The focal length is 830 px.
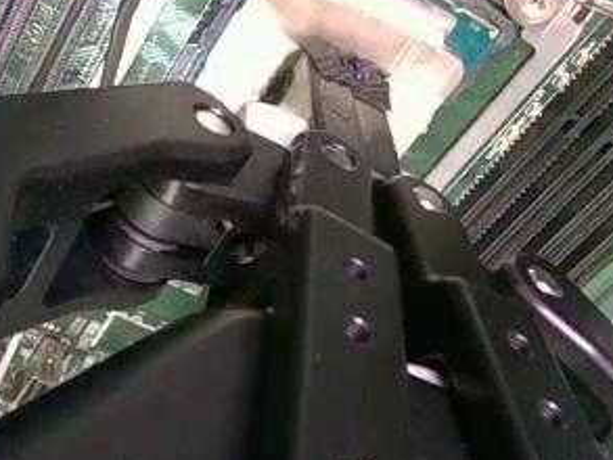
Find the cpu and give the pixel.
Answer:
(398, 3)

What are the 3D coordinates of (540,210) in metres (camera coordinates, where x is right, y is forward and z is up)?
(0.051, 0.184, 0.005)

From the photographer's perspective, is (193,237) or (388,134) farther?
(388,134)

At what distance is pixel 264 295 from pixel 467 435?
2.6 centimetres

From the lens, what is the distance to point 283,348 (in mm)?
79

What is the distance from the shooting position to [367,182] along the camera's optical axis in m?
0.122

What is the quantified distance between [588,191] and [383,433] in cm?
12.4

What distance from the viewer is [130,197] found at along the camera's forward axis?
0.105m

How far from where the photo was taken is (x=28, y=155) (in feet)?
0.279

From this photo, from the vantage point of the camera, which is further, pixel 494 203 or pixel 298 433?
pixel 494 203

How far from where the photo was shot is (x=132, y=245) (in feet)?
0.352

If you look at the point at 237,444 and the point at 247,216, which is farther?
the point at 247,216

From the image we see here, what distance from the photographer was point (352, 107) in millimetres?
145

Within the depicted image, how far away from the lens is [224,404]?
76 millimetres

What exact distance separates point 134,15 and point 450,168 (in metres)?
0.072

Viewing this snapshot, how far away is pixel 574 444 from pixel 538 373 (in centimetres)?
1.0

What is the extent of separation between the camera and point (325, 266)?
0.089m

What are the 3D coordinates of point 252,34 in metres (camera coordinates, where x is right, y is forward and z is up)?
(-0.010, 0.149, 0.036)
